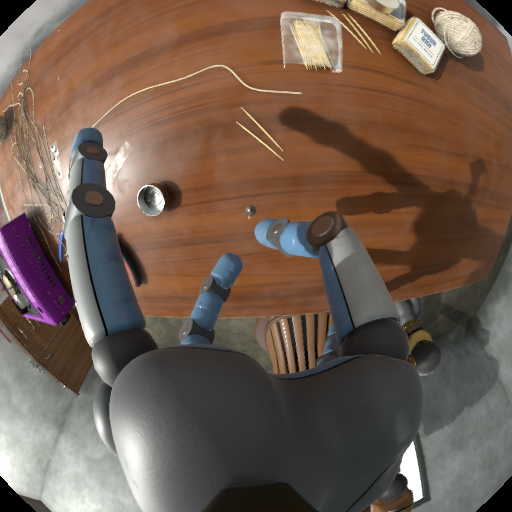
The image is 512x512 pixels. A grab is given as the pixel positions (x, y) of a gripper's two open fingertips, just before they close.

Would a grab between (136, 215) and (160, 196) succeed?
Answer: Yes

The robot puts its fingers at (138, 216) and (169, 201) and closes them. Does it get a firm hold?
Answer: No

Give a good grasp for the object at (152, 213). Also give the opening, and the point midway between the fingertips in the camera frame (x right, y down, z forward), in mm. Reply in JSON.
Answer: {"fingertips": [[138, 209], [153, 199]], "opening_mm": 28, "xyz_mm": [-138, -65, 224]}

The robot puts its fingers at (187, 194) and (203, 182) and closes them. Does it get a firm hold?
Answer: No

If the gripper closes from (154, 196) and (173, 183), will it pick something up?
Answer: Yes

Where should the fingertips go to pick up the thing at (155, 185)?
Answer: [[156, 197], [173, 186]]

